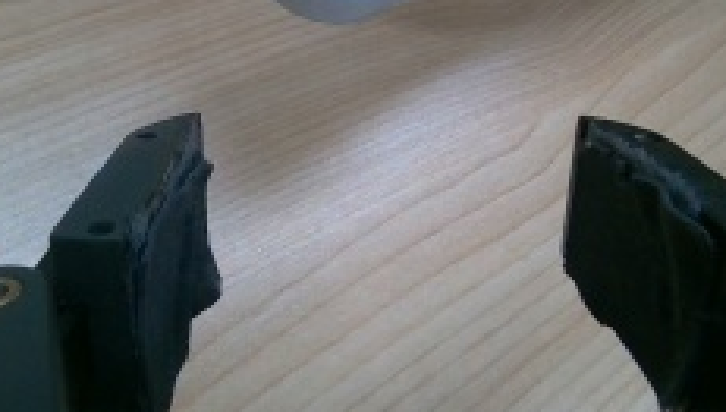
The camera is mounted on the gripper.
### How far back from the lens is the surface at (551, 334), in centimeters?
18.1 centimeters

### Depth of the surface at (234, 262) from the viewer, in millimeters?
157 millimeters

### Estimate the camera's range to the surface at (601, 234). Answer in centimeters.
9.9 centimeters

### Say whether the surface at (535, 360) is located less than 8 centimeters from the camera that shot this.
no

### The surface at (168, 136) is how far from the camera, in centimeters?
9.3 centimeters

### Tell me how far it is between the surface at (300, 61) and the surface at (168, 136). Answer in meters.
0.091 meters

